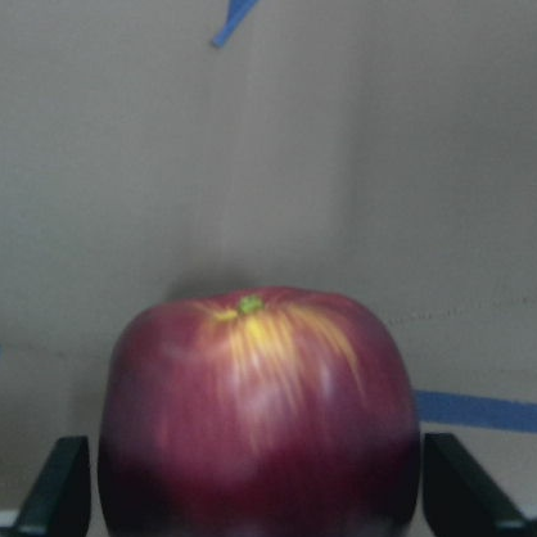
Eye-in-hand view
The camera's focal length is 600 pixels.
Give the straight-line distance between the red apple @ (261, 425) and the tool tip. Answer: Approx. 0.041 m
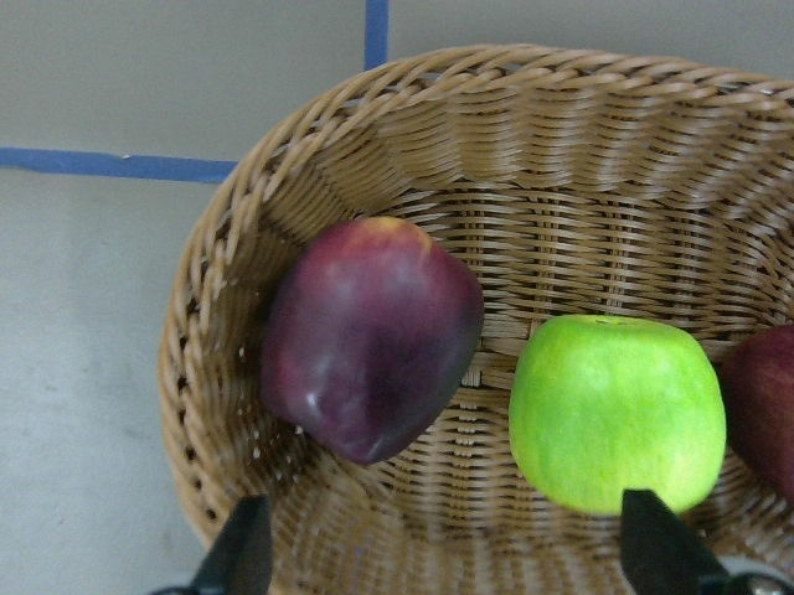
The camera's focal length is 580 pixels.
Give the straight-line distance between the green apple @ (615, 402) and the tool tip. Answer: Approx. 0.081 m
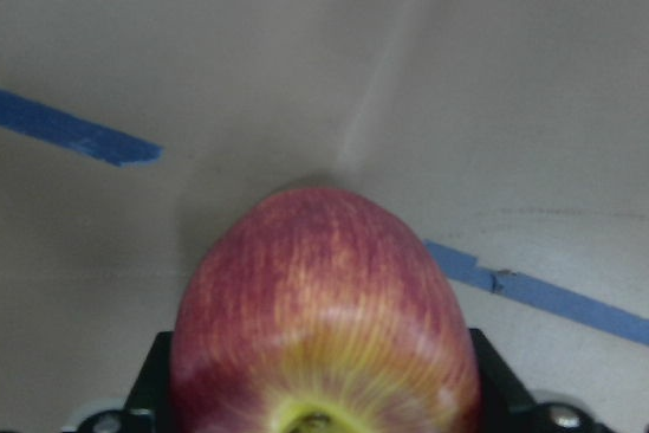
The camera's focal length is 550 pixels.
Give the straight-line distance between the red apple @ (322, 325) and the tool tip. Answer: Approx. 0.057 m
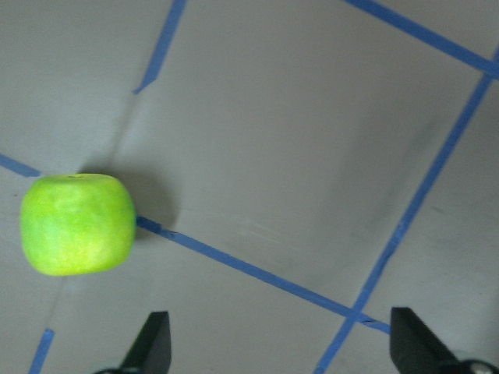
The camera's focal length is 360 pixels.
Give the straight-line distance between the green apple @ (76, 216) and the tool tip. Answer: Approx. 0.162 m
